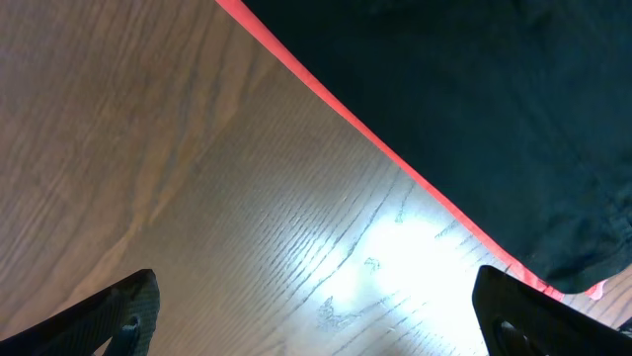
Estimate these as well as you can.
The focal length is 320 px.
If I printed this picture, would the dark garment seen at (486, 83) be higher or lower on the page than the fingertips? In the picture, the dark garment seen at (486, 83) appears higher than the fingertips.
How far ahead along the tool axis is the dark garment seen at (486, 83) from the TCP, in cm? To be level with the dark garment seen at (486, 83), the gripper must still advance 19.9 centimetres.
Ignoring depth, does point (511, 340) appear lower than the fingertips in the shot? Yes.
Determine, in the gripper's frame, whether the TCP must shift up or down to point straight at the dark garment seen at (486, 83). In the gripper frame, pointing straight at the dark garment seen at (486, 83) requires the gripper to move up.
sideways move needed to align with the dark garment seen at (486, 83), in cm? With respect to the gripper tips, the lateral displacement of the dark garment seen at (486, 83) is 14.1 centimetres right.
